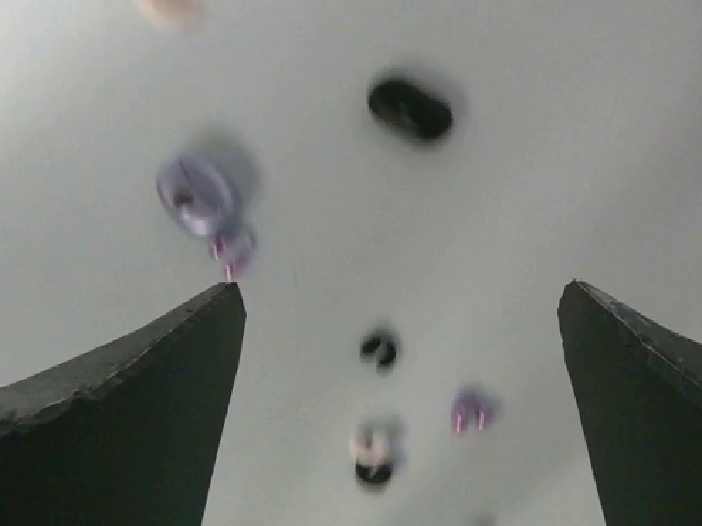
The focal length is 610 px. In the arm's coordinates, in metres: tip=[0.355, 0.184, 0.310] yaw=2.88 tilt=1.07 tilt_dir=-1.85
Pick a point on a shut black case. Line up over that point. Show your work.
Shut black case: at (410, 109)
Spot straight below the gripper: (390, 322)
Error right in the picture ≈ 0.012 m
Error up in the picture ≈ 0.151 m
Picture right, in the arm's axes = (cos(yaw), sin(yaw)) = (cos(2.88), sin(2.88)) = (-0.966, 0.259)
Picture up, in the arm's axes = (-sin(yaw), cos(yaw)) = (-0.259, -0.966)
Move = error right × picture right + error up × picture up = 0.012 × (-0.966, 0.259) + 0.151 × (-0.259, -0.966) = (-0.051, -0.143) m
New position = tip + move = (0.355, 0.184) + (-0.051, -0.143) = (0.304, 0.041) m
Length of the move = √((-0.051)² + (-0.143)²) = 0.152 m
Lined up before the move (within 0.02 m)? 0.152 ≥ 0.02, so no
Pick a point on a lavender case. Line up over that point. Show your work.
Lavender case: at (197, 183)
Spot straight below the gripper: (390, 322)
Error right in the picture ≈ -0.137 m
Error up in the picture ≈ 0.096 m
Picture right, in the arm's axes = (cos(yaw), sin(yaw)) = (cos(2.88), sin(2.88)) = (-0.966, 0.259)
Picture up, in the arm's axes = (-sin(yaw), cos(yaw)) = (-0.259, -0.966)
Move = error right × picture right + error up × picture up = -0.137 × (-0.966, 0.259) + 0.096 × (-0.259, -0.966) = (0.107, -0.128) m
New position = tip + move = (0.355, 0.184) + (0.107, -0.128) = (0.462, 0.056) m
Length of the move = √(0.107² + (-0.128)²) = 0.167 m
Lined up before the move (within 0.02 m)? 0.167 ≥ 0.02, so no
